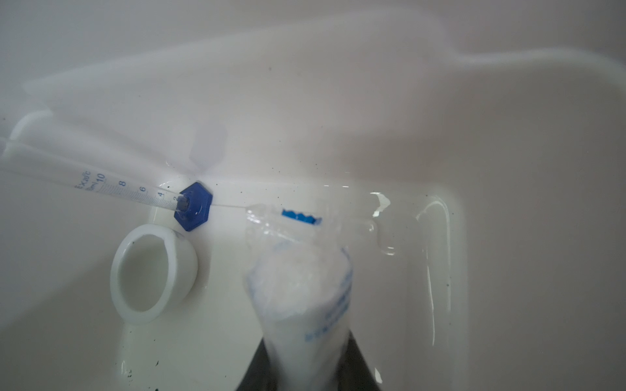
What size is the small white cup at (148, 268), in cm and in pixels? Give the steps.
Actual size ≈ 6.9 cm
Edges: (127, 235), (172, 306)
Size in pixels = √((172 − 127)² + (306 − 235)²) = 84 px
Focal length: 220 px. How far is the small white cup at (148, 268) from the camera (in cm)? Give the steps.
Distance = focal length × actual size ÷ size in pixels = 220 × 6.9 ÷ 84 = 18.1 cm
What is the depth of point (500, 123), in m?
0.077
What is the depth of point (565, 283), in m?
0.070
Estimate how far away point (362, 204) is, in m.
0.160
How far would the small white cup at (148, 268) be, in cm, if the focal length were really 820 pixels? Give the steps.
Distance = focal length × actual size ÷ size in pixels = 820 × 6.9 ÷ 84 = 67.4 cm
